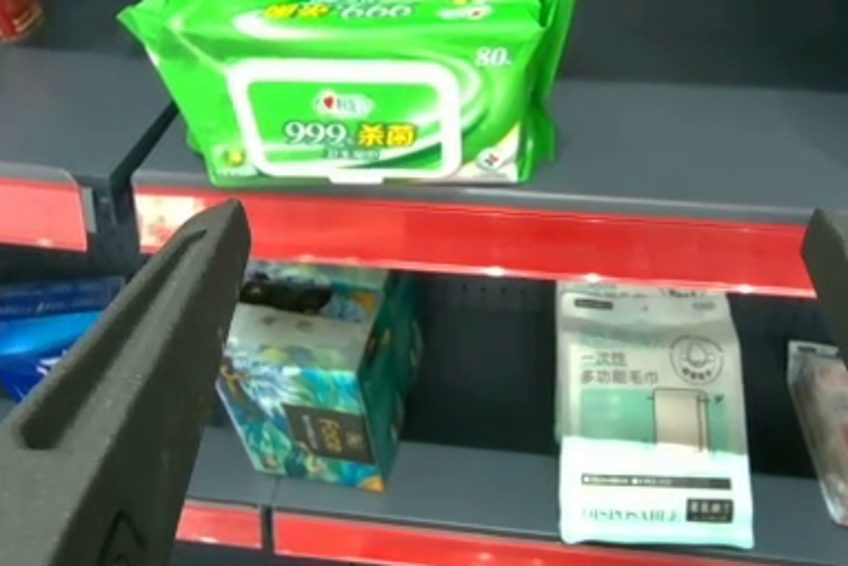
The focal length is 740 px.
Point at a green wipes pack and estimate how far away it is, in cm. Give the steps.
Location: (349, 74)
Endpoints: (163, 81), (554, 76)
Apparent span = √((554 − 163)² + (81 − 76)²) = 391 px
Real span ≈ 19.5 cm
Depth = focal length × real span ÷ apparent span = 740 × 19.5 ÷ 391 = 36.9 cm
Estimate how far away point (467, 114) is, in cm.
36.6
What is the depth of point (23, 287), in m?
0.69
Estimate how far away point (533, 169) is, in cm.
41.6
